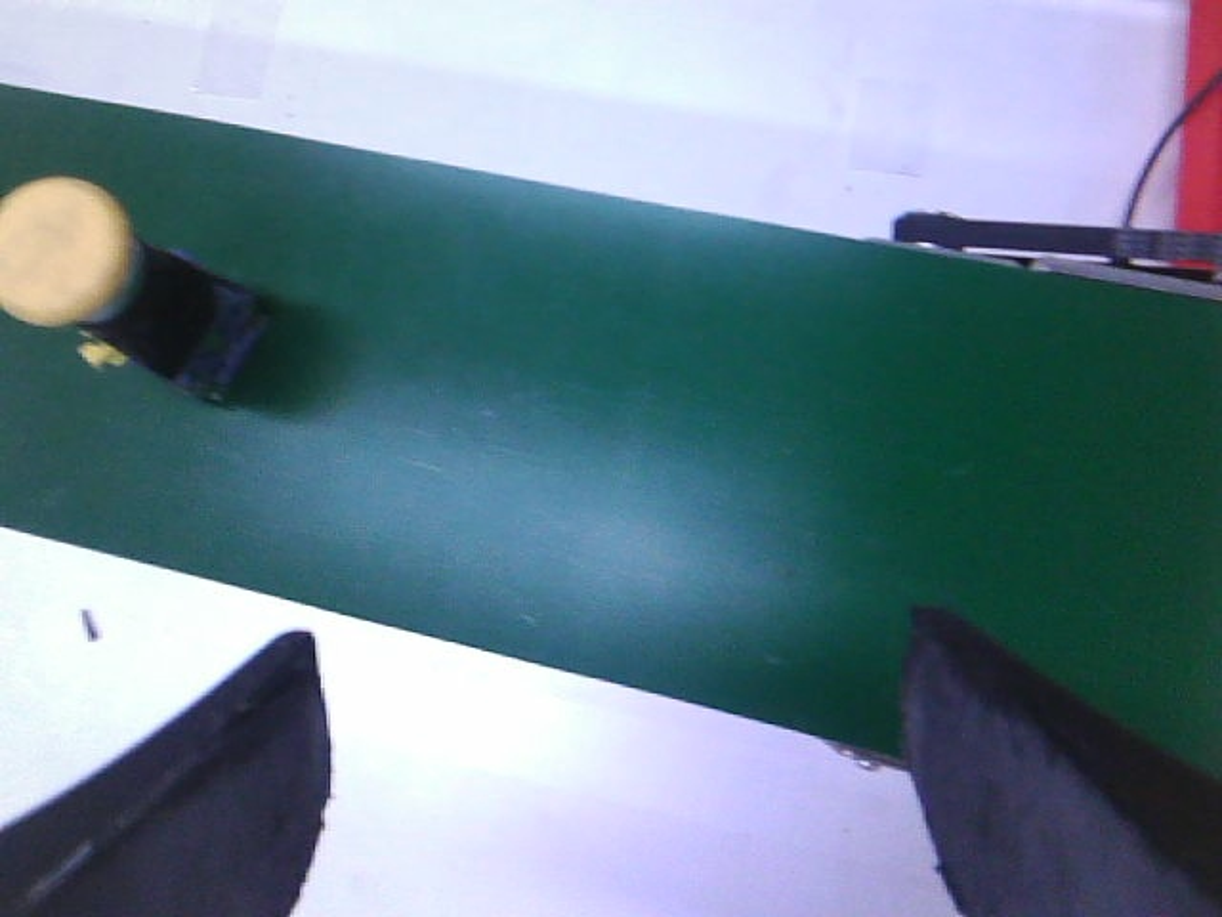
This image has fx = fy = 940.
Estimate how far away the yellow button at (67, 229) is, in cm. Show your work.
Actual size ≈ 3.4 cm
Endpoints: (67, 178), (67, 323)
Apparent size = 323 - 178 = 145 px
Depth = focal length · actual size / apparent size = 940 · 3.4 / 145 = 22.0 cm
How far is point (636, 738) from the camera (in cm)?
33.7
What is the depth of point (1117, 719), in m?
0.257
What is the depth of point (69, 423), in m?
0.307
